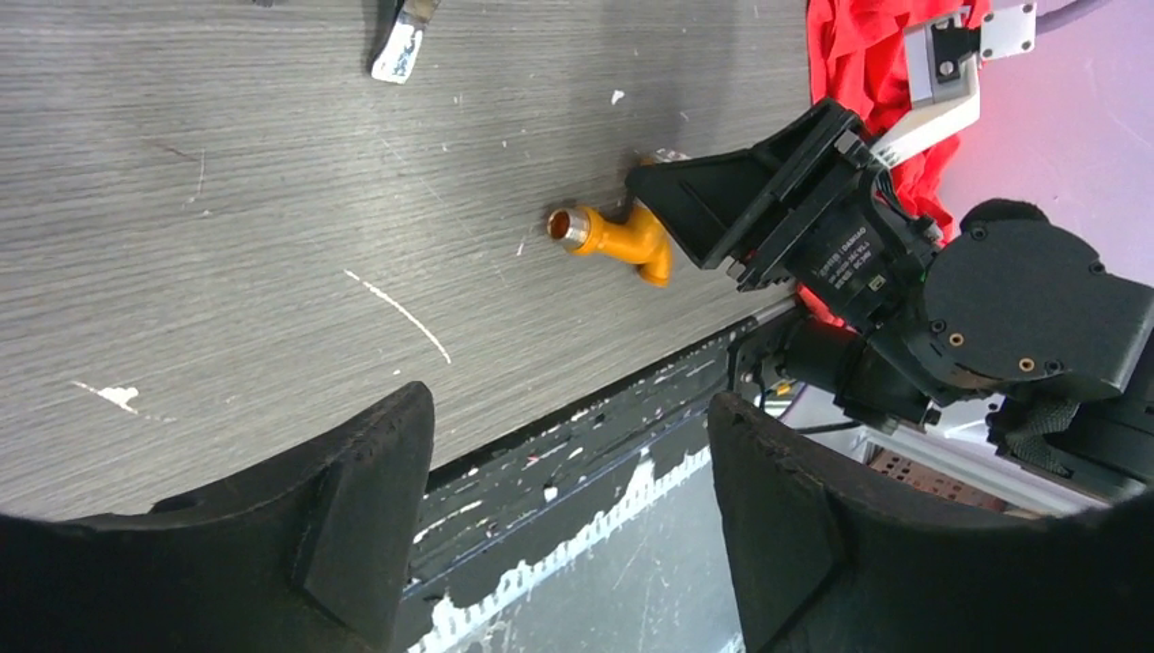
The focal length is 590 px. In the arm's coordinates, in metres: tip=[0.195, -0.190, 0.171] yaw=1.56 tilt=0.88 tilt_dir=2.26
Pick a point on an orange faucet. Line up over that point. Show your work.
Orange faucet: at (619, 238)
Spot straight below the gripper: (325, 279)
Error right in the picture ~ 0.163 m
Error up in the picture ~ 0.000 m
Picture right, in the arm's axes = (cos(yaw), sin(yaw)) = (cos(1.56), sin(1.56)) = (0.011, 1.000)
Picture up, in the arm's axes = (-sin(yaw), cos(yaw)) = (-1.000, 0.011)
Move = error right * picture right + error up * picture up = 0.163 * (0.011, 1.000) + 0.000 * (-1.000, 0.011) = (0.002, 0.163) m
Goal = tip + move = (0.195, -0.190) + (0.002, 0.163) = (0.197, -0.027) m
Distance to move = sqrt(0.002**2 + 0.163**2) = 0.163 m
Lined up to begin with (within 0.02 m)? 0.163 >= 0.02, so no
